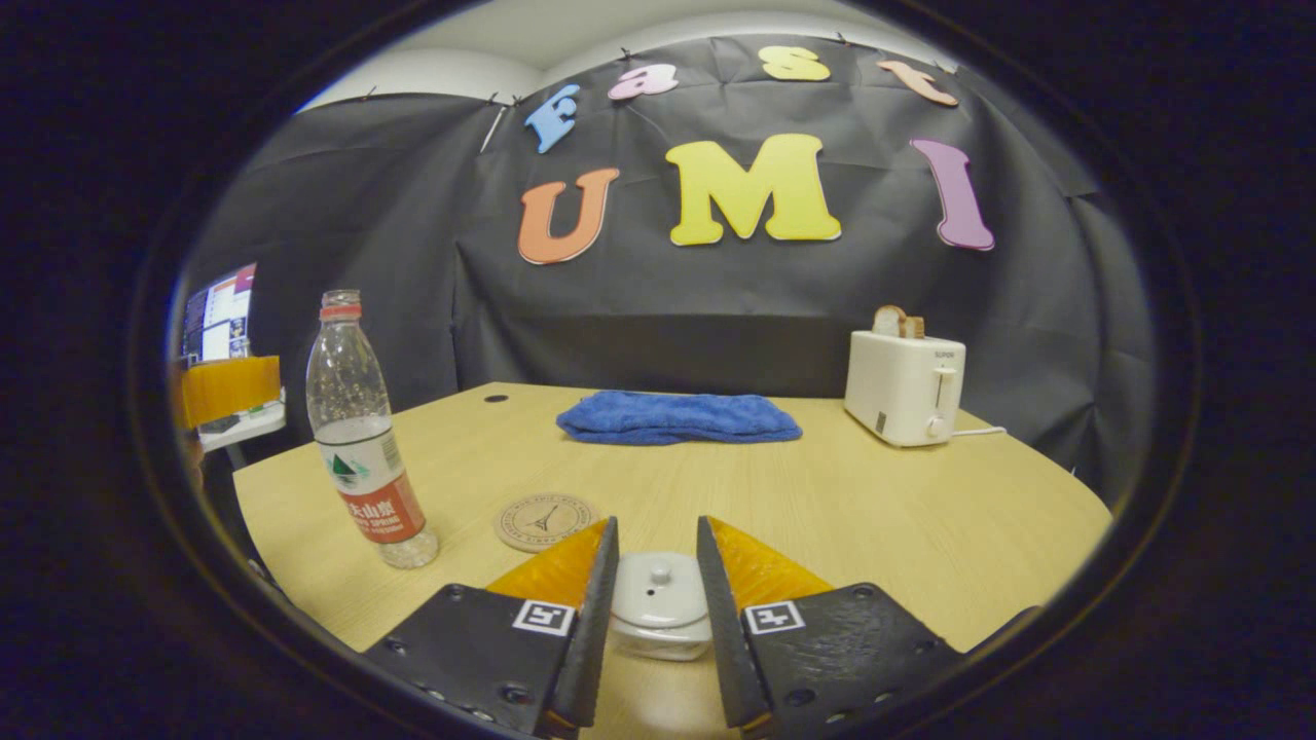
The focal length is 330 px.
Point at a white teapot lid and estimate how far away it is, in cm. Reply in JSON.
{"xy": [659, 596], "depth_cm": 9.0}
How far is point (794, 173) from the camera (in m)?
0.543
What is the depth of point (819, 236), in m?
0.553
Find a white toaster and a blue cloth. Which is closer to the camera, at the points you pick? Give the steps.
White toaster: pixel (906, 386), depth ≈ 35.2 cm
Blue cloth: pixel (679, 417), depth ≈ 48.8 cm
Comparison: 35.2 < 48.8
Closer: white toaster
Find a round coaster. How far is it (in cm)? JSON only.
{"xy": [545, 520], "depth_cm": 25.3}
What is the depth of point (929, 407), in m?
0.335
